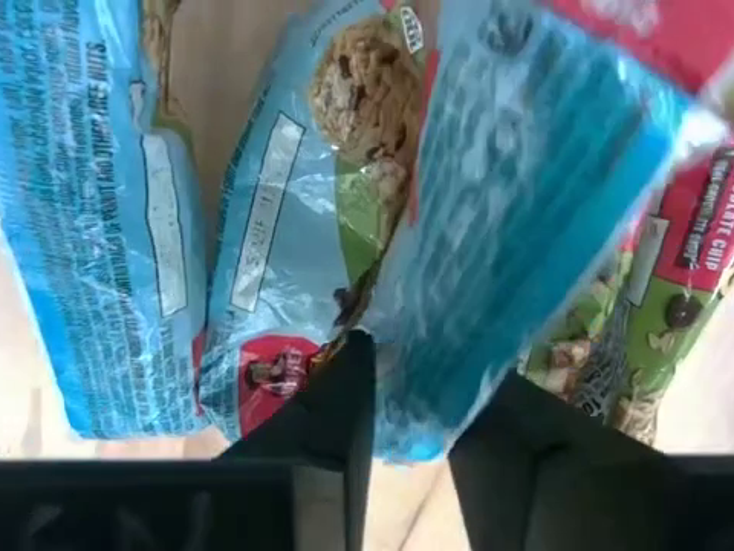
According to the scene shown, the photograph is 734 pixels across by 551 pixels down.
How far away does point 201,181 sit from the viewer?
116mm

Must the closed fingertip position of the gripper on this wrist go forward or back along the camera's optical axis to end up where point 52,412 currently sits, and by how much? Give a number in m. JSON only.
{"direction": "forward", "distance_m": 0.041}

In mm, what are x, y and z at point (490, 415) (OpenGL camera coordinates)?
(18, -21, -74)

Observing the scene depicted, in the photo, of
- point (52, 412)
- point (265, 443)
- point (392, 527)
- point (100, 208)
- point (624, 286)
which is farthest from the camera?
point (392, 527)

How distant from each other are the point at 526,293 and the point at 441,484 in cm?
12.3

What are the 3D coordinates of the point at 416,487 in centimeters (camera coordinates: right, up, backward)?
(1.7, -7.1, -16.8)

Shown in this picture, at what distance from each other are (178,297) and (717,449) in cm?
17.7

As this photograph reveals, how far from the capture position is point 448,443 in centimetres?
8.3

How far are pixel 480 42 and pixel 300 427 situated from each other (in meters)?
0.060

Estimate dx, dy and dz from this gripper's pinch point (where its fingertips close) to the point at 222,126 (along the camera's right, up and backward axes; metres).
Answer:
(-0.044, 0.052, -0.004)

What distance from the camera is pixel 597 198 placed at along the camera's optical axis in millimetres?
60

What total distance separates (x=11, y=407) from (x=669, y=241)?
0.181 metres

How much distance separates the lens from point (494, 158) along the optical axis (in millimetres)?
69

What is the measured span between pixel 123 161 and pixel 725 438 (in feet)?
0.633

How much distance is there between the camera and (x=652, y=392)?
109mm

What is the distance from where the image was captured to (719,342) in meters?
0.146

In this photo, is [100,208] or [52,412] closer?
[100,208]

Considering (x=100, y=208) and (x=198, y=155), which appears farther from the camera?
(x=198, y=155)

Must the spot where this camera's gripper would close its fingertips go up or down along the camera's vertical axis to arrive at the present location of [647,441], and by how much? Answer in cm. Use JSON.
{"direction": "down", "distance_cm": 2.0}

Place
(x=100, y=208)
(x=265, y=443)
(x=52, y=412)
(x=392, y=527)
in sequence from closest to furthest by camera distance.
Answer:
(x=265, y=443)
(x=100, y=208)
(x=52, y=412)
(x=392, y=527)

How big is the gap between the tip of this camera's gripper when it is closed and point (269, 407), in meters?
0.036

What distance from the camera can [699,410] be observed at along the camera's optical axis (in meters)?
0.158

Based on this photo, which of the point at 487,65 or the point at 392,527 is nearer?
the point at 487,65

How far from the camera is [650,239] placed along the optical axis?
9.8cm

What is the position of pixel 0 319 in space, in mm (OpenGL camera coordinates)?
(-101, -12, -135)

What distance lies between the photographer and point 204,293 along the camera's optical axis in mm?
103
